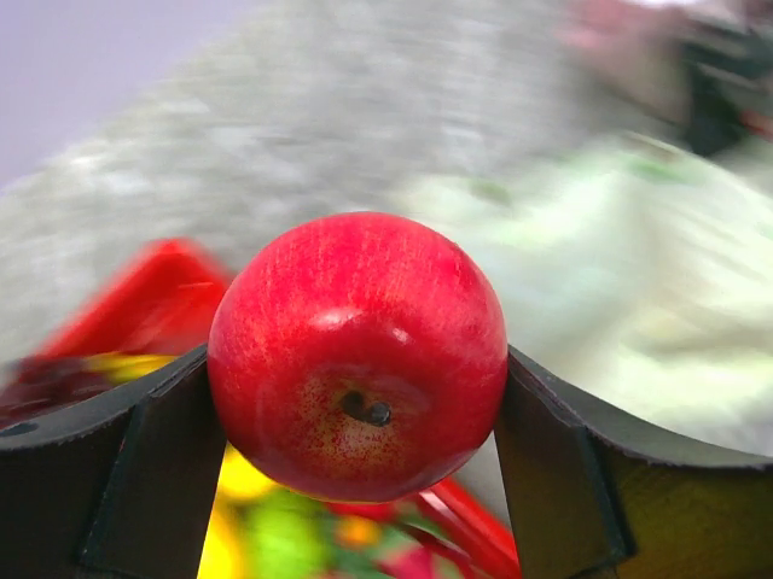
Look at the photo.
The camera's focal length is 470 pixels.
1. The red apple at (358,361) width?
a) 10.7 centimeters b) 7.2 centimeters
b)
